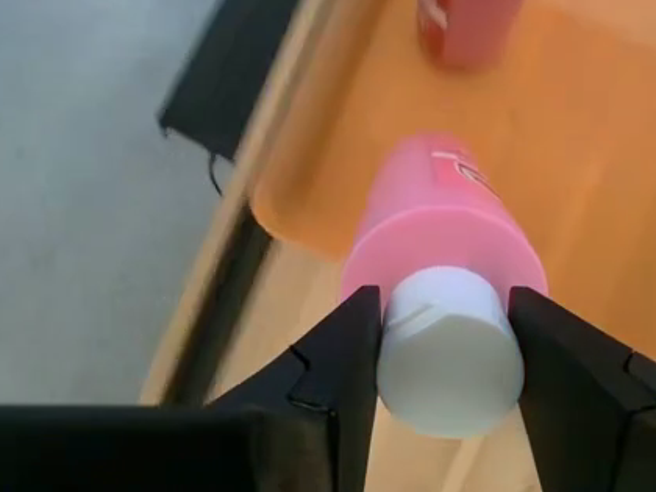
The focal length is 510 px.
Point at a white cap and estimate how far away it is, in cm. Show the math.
Pixel: (450, 358)
Opposite edges: (449, 267), (449, 436)
Size in the image = 436 - 267 = 169 px
Actual size ≈ 3.1 cm
Distance = focal length × actual size / size in the image = 510 × 3.1 / 169 = 9.4 cm
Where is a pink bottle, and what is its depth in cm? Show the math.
Pixel: (444, 252)
Opposite edges: (347, 261), (506, 302)
Size in the image = √((506 - 347)² + (302 - 261)²) = 164 px
Actual size ≈ 3.6 cm
Distance = focal length × actual size / size in the image = 510 × 3.6 / 164 = 11.2 cm
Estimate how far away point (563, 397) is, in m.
0.077
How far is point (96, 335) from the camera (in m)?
1.155
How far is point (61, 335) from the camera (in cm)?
115.8
